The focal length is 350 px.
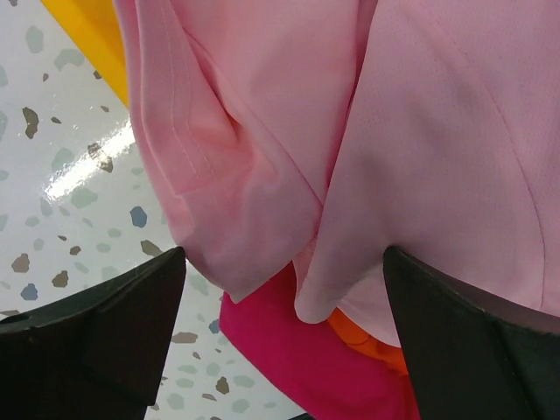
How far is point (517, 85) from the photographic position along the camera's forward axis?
114 millimetres

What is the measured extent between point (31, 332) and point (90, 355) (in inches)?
0.78

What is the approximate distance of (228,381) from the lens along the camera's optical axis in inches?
11.60

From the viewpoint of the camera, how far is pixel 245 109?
0.130m

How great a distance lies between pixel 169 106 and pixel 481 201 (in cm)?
12.0

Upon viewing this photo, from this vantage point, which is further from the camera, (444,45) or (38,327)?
(444,45)

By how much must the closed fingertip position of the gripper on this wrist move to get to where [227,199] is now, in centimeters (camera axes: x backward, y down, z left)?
(1.4, -2.4, 2.2)

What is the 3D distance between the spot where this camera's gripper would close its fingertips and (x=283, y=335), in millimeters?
51

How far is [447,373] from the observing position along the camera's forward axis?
9.0 centimetres

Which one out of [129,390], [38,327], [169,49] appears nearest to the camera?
[38,327]

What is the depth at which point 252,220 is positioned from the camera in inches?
5.28

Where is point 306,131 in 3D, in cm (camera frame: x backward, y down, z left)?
(-12.7, -3.1, -0.7)

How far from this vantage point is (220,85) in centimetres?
13.3

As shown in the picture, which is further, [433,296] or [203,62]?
[203,62]

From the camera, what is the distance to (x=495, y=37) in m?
0.110

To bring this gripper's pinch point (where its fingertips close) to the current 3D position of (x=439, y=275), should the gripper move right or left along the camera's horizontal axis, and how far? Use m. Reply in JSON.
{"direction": "right", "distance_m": 0.050}

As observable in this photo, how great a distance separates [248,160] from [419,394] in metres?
0.102

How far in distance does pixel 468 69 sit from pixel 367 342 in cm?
12.9

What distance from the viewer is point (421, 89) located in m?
0.114

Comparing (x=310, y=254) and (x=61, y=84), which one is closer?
(x=310, y=254)

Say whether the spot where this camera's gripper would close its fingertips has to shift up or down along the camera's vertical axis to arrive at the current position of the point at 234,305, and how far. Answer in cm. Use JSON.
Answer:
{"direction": "down", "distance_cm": 3.0}

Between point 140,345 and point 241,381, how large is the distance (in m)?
0.218

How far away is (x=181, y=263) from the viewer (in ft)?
0.464

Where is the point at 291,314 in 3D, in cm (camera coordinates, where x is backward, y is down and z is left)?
(-17.1, 4.9, -0.2)

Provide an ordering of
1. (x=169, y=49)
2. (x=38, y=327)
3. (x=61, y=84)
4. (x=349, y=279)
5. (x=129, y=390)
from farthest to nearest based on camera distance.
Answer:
1. (x=61, y=84)
2. (x=349, y=279)
3. (x=169, y=49)
4. (x=129, y=390)
5. (x=38, y=327)

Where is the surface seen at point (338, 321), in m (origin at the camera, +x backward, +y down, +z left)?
(-0.168, 0.052, -0.025)

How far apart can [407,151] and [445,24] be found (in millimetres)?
42
